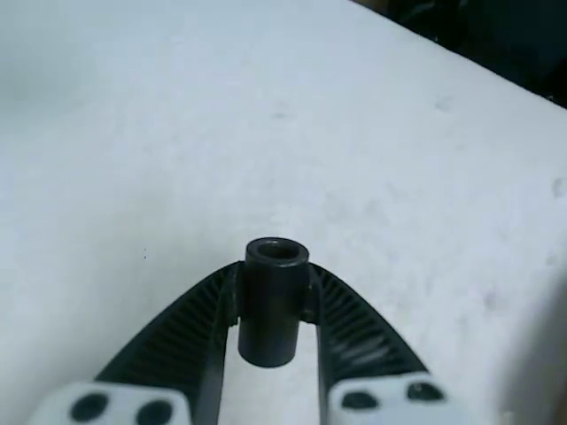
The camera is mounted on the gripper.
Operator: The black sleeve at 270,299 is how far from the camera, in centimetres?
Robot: 12.0 centimetres
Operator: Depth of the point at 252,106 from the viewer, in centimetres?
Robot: 31.2 centimetres
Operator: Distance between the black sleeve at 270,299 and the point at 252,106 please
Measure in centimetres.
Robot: 22.2 centimetres
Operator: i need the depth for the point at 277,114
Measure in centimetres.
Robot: 31.0 centimetres
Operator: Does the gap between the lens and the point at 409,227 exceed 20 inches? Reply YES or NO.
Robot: NO
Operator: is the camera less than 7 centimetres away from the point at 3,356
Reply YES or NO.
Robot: NO
